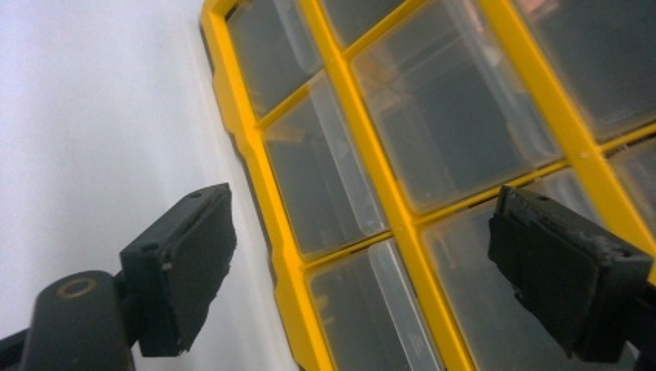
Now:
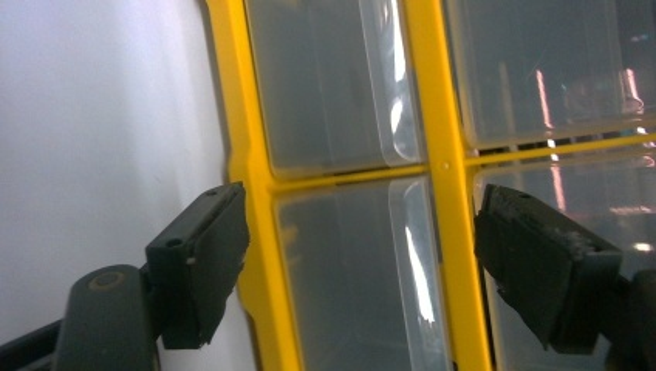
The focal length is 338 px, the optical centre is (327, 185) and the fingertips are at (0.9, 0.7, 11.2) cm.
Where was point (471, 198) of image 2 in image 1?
[422, 248]
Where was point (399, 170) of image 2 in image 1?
[376, 237]
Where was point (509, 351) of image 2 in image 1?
[490, 370]
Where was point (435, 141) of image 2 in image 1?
[390, 214]
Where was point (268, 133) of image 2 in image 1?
[294, 232]
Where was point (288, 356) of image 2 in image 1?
out of view
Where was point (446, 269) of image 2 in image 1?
[421, 302]
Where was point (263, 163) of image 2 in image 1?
[294, 251]
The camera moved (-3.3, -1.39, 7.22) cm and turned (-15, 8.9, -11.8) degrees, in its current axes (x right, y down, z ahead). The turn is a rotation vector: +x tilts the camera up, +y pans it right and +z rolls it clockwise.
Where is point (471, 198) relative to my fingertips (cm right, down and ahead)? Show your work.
Same point in image 1: (422, 248)
Lens distortion: small
Without the rotation = (422, 248) rotated by (15, -8.9, 11.8) degrees = (361, 171)
Disparity in x = 361 − 471 = -110 px
Pixels from centre = 361 − 327 = 34 px
Depth = (focal length × move right − pixels from centre × move ahead) / disparity = (338 × (-3.3) − 34 × 7.22) / (-110) = (-1115.4 − 245.48) / (-110) = -1360.88 / (-110) = 12.4 cm
Right of the camera = (x − centre x) × depth / focal length = (471 − 327) × 12.4 / 338 = 5.3 cm
Down from the camera = (y − centre y) × depth / focal length = (198 − 185) × 12.4 / 338 = 0.5 cm
From the fingertips = (right, down, depth) − fingertips = (5.3, 0.5, 12.4) − (0.9, 0.7, 11.2) = (4.4, -0.2, 1.2) cm
Is that point where the fingertips would close? maybe
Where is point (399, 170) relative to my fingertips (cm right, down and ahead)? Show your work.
Same point in image 1: (376, 237)
Lens distortion: small
Without the rotation = (376, 237) rotated by (15, -8.9, 11.8) degrees = (321, 152)
Disparity in x = 321 − 399 = -78 px
Pixels from centre = 321 − 327 = -6 px
Depth = (focal length × move right − pixels from centre × move ahead) / disparity = (338 × (-3.3) − (-6) × 7.22) / (-78) = (-1115.4 − (-43.32)) / (-78) = -1072.08 / (-78) = 13.7 cm
Right of the camera = (x − centre x) × depth / focal length = (399 − 327) × 13.7 / 338 = 2.9 cm
Down from the camera = (y − centre y) × depth / focal length = (170 − 185) × 13.7 / 338 = -0.6 cm
From the fingertips = (right, down, depth) − fingertips = (2.9, -0.6, 13.7) − (0.9, 0.7, 11.2) = (2.0, -1.3, 2.5) cm
Is that point where the fingertips would close? no
